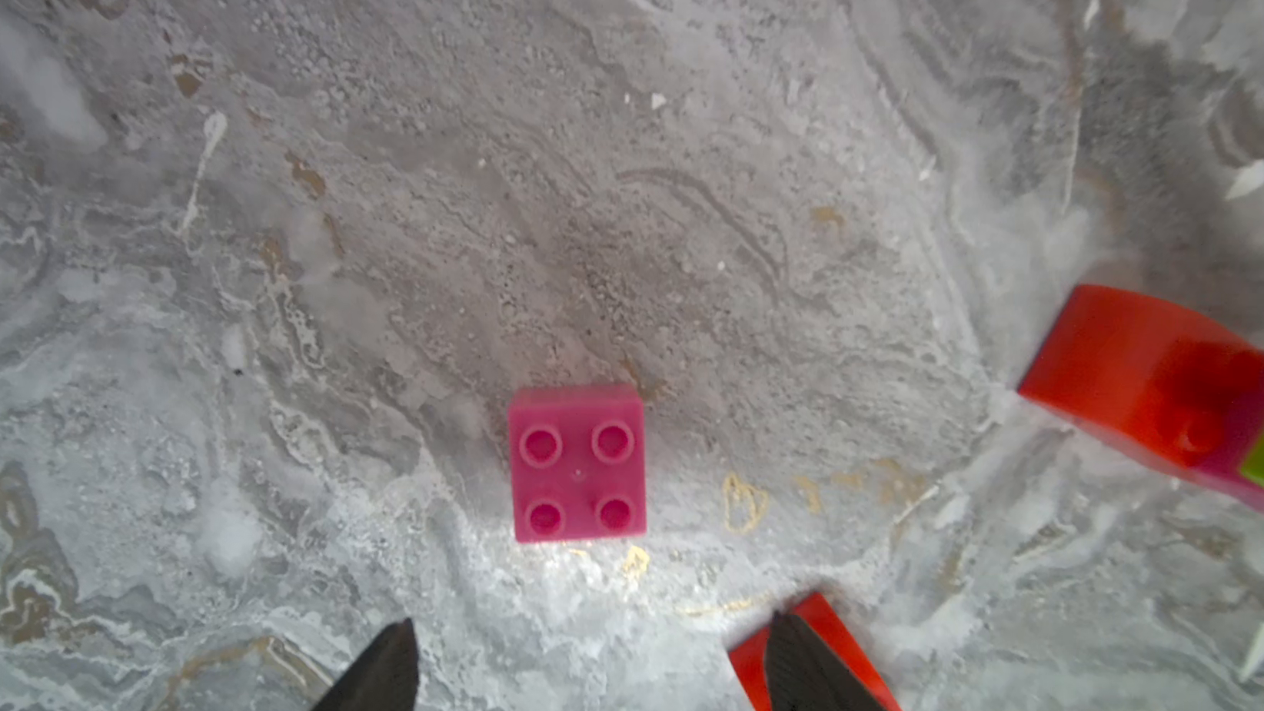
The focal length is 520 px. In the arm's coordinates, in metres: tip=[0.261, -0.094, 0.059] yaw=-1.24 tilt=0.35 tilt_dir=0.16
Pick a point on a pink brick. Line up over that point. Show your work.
Pink brick: pixel (577, 465)
Where the gripper would land: (582, 525)
Offset right in the image ≈ -0.002 m
Offset up in the image ≈ 0.023 m
Image right, in the arm's axes = (cos(yaw), sin(yaw)) = (cos(-1.24), sin(-1.24)) = (0.325, -0.946)
Image up, in the arm's axes = (-sin(yaw), cos(yaw)) = (0.946, 0.325)
Move = offset right · image right + offset up · image up = -0.002 · (0.325, -0.946) + 0.023 · (0.946, 0.325) = (0.021, 0.009) m
Goal = tip + move = (0.261, -0.094) + (0.021, 0.009) = (0.282, -0.085) m
Distance to move = √(0.021² + 0.009²) = 0.023 m
Lined up already (within 0.02 m)? 0.023 ≥ 0.02, so no
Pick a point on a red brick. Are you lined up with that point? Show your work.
Red brick: pixel (1138, 380)
Where the gripper would land: (582, 525)
Offset right in the image ≈ 0.133 m
Offset up in the image ≈ 0.039 m
Image right, in the arm's axes = (cos(yaw), sin(yaw)) = (cos(-1.24), sin(-1.24)) = (0.325, -0.946)
Image up, in the arm's axes = (-sin(yaw), cos(yaw)) = (0.946, 0.325)
Move = offset right · image right + offset up · image up = 0.133 · (0.325, -0.946) + 0.039 · (0.946, 0.325) = (0.080, -0.113) m
Goal = tip + move = (0.261, -0.094) + (0.080, -0.113) = (0.341, -0.207) m
Distance to move = √(0.080² + (-0.113)²) = 0.138 m
Lined up (within 0.02 m)? 0.138 ≥ 0.02, so no
